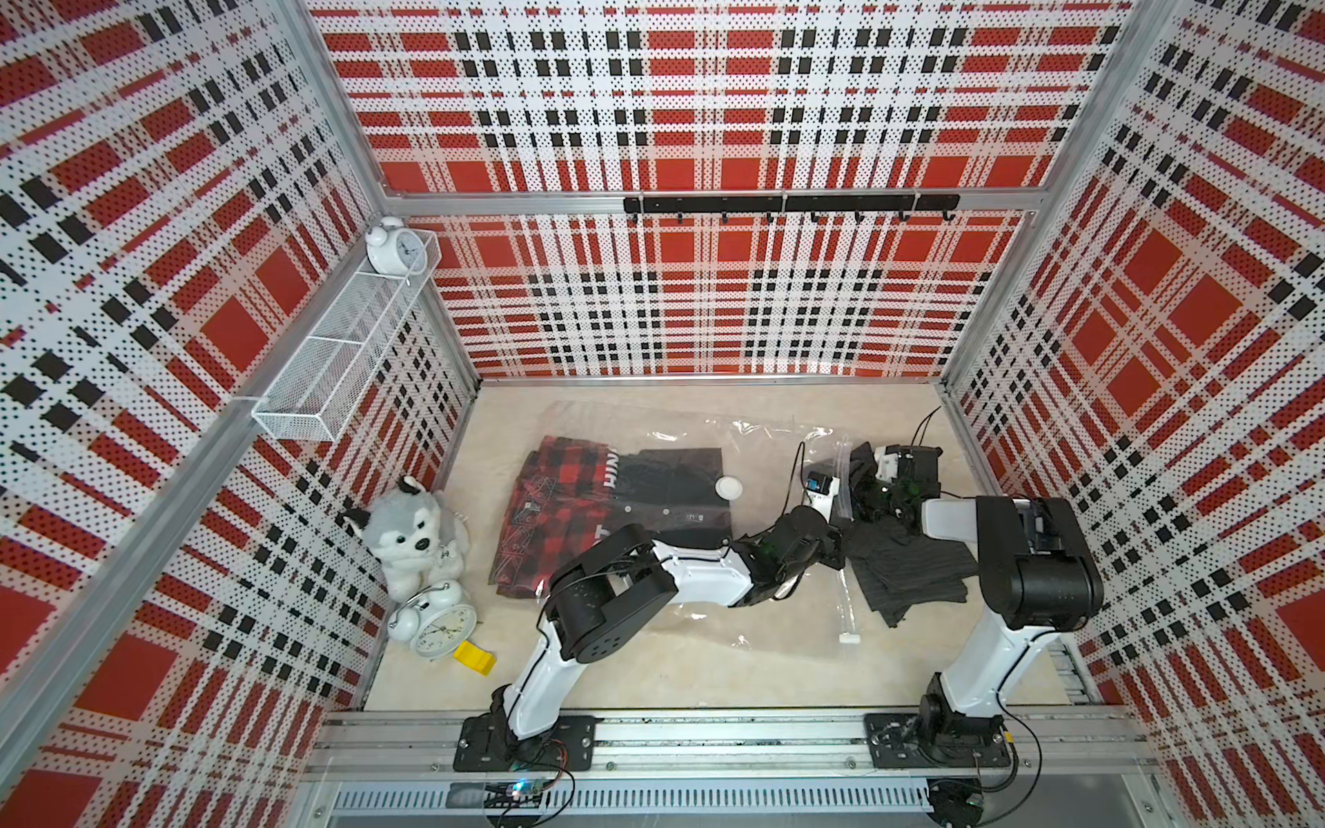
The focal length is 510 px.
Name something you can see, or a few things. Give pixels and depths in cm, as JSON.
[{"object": "grey white husky plush", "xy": [417, 541], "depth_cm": 78.5}, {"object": "aluminium base rail", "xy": [1053, 742], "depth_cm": 76.1}, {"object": "green circuit board", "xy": [524, 793], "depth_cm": 70.8}, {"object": "white alarm clock on shelf", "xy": [392, 248], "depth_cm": 81.0}, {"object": "white wire mesh shelf", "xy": [312, 398], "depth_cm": 69.3}, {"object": "yellow small block", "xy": [483, 662], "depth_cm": 80.8}]
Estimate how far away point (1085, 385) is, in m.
0.859
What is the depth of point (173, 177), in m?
0.559
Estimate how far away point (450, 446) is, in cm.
117.6
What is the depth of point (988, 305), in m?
1.083
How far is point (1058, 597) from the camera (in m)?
0.499
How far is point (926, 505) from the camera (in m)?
0.731
